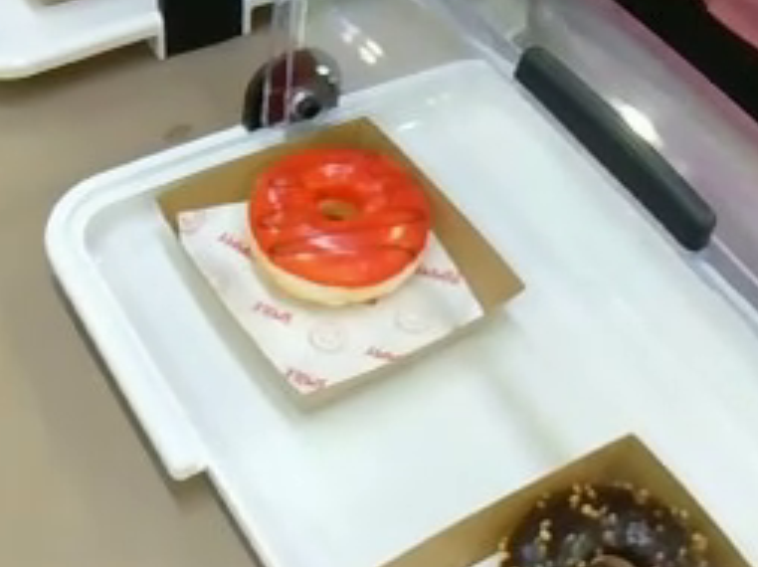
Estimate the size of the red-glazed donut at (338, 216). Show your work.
Physical size ≈ 8.6 cm
Edges: (252, 226), (428, 226)
Size in pixels = 428 − 252 = 176 px
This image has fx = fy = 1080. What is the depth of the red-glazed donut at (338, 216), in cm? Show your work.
Distance = focal length × physical size ÷ size in pixels = 1080 × 8.6 ÷ 176 = 52.8 cm
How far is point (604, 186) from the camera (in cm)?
60.7
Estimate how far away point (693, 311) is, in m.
0.559
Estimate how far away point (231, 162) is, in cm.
55.0
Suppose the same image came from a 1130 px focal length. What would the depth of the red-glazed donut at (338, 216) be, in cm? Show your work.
Distance = focal length × physical size ÷ size in pixels = 1130 × 8.6 ÷ 176 = 55.2 cm
